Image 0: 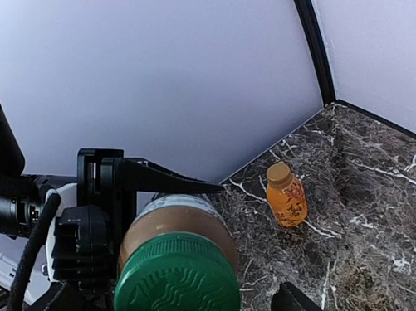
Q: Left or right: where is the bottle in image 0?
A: Right
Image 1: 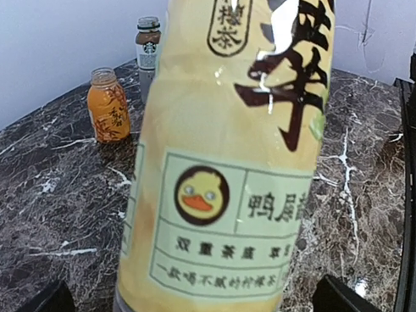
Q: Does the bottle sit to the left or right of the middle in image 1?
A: Left
